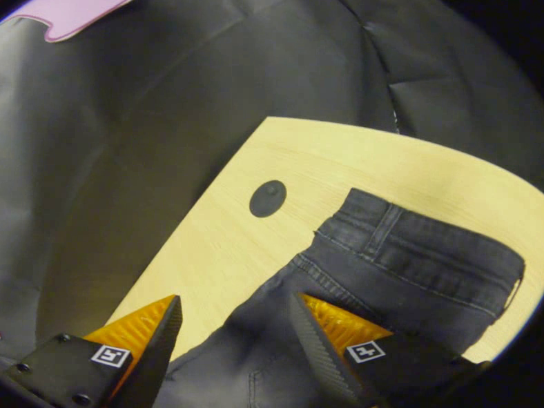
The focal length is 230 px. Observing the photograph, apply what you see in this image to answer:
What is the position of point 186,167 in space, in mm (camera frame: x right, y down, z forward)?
(-119, -60, 291)

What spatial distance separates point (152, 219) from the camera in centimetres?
28.9

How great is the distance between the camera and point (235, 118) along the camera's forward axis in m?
0.30

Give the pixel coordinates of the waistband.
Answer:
[425,248]

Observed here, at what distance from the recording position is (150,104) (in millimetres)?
216

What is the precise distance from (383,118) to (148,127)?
0.51 m

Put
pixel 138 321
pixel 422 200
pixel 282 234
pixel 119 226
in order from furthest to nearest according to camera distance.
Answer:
pixel 119 226 → pixel 282 234 → pixel 422 200 → pixel 138 321

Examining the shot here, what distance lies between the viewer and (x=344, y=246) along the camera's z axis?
0.17m

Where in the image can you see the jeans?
[273,348]

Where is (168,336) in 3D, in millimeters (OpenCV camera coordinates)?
(-54, 84, 91)

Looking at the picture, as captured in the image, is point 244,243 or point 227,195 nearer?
point 244,243

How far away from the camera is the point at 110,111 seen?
0.18 m

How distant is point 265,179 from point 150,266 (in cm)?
24.2

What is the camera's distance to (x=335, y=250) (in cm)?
16.8

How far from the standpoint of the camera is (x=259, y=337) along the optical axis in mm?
149

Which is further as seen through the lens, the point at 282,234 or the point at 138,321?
the point at 282,234

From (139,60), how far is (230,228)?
26.4 centimetres

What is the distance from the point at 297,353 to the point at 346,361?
0.08m

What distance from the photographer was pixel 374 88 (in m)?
0.39
